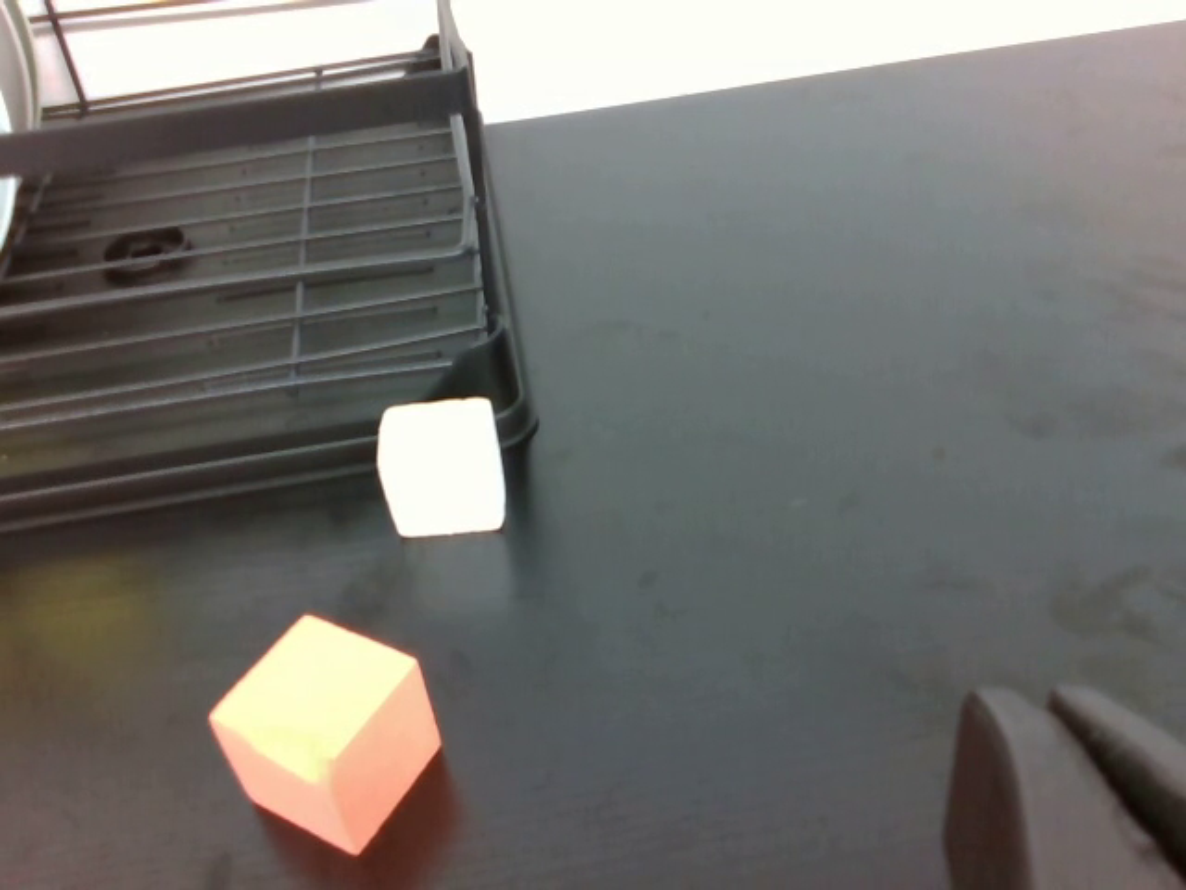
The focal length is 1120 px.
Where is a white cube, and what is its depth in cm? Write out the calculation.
Position in the image: (438, 445)
Edges: (434, 403), (447, 534)
Apparent span = √((447 − 434)² + (534 − 403)²) = 132 px
Real span ≈ 4.3 cm
Depth = focal length × real span / apparent span = 1120 × 4.3 / 132 = 36.5 cm
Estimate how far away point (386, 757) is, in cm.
28.4
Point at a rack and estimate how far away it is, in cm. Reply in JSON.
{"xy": [252, 264], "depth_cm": 50.1}
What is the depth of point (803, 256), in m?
0.481
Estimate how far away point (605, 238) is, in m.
0.503
